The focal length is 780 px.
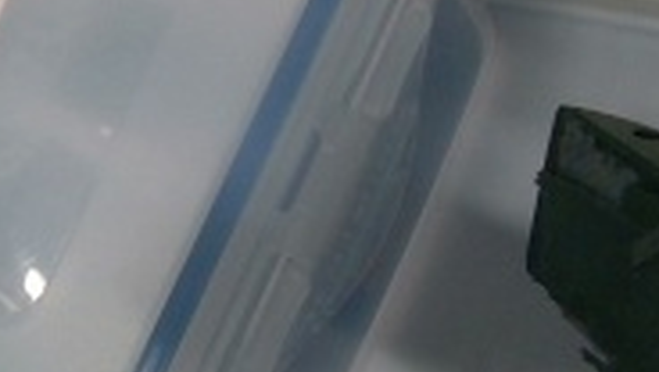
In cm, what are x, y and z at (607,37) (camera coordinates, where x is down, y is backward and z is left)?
(-3.0, -16.5, -5.3)

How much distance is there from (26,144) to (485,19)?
0.324ft

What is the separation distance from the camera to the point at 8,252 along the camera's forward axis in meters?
0.122

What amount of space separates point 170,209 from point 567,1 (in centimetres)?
9.6

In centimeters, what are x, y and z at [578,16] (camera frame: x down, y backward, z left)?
(-3.5, -16.7, -4.9)

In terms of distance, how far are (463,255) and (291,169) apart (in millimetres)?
63

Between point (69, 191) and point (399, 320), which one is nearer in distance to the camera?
point (69, 191)

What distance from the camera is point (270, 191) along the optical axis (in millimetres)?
109

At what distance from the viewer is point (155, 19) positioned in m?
0.123

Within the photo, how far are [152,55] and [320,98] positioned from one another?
0.098 feet

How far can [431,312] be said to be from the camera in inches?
6.42

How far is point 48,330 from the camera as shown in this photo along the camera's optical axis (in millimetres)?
114

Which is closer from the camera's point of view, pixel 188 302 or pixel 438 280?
pixel 188 302

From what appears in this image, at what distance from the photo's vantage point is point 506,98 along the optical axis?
0.557 feet

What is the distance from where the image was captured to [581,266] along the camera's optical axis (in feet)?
0.318

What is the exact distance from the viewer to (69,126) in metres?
0.124

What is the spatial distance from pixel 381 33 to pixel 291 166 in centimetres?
2.4

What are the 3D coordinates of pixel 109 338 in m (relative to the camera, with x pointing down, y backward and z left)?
(0.022, -0.111, 0.032)

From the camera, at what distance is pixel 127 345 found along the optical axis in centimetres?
10.9

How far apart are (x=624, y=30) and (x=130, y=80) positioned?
98mm

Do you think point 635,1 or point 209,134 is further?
point 635,1
